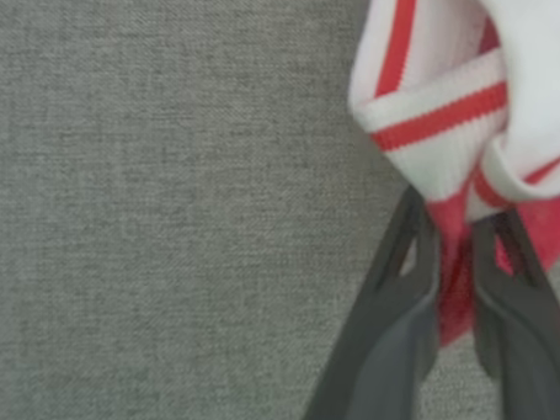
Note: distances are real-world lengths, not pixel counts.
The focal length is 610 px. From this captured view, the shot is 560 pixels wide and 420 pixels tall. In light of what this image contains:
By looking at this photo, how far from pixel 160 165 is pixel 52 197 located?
0.025 m

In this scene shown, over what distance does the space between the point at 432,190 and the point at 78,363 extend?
0.330 ft

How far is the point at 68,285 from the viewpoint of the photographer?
0.156 metres

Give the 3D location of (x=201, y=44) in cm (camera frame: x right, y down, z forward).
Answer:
(-1.9, -4.2, 15.8)

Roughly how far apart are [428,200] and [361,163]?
62 millimetres

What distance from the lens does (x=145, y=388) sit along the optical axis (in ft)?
0.510

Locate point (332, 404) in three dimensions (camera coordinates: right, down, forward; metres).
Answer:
(0.006, 0.021, 0.067)

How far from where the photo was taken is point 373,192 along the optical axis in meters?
0.154

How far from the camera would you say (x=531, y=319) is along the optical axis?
72 mm

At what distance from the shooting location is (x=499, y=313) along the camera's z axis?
0.074m

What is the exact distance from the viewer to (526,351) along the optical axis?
0.068 meters

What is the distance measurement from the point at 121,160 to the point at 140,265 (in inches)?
1.01

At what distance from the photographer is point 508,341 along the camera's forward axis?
0.232ft

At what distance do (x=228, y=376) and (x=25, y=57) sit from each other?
0.091 m

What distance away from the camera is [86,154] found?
158mm

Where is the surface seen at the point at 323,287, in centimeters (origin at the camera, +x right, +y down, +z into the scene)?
(1.1, 1.9, 15.4)

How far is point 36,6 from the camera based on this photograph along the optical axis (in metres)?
0.161
